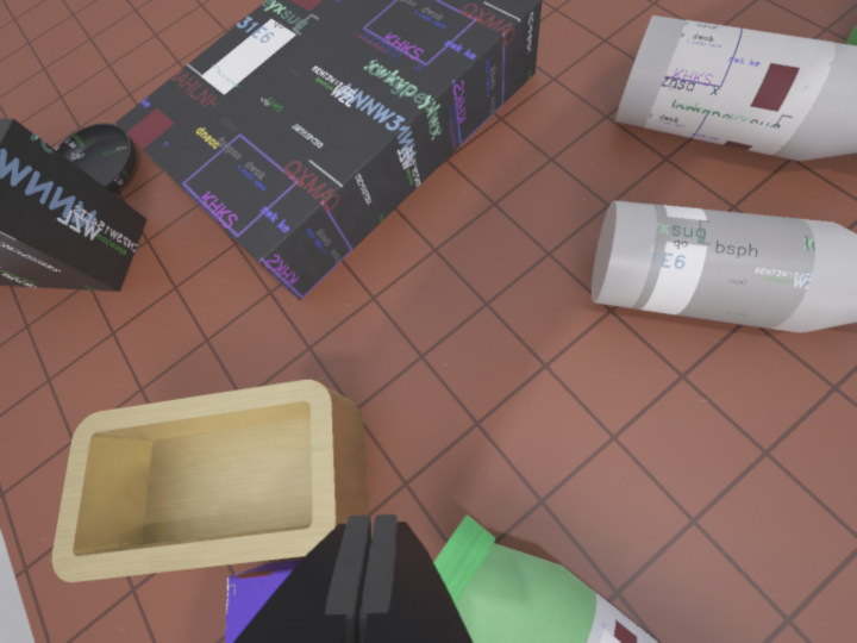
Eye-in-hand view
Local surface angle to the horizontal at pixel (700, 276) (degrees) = 42
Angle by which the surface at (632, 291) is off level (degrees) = 69
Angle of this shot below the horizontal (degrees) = 68
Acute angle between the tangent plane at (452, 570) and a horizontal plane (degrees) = 2
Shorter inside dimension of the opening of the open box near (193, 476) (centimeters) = 5
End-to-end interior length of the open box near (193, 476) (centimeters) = 9
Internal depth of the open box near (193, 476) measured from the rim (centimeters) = 3
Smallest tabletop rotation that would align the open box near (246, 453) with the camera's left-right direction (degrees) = 7
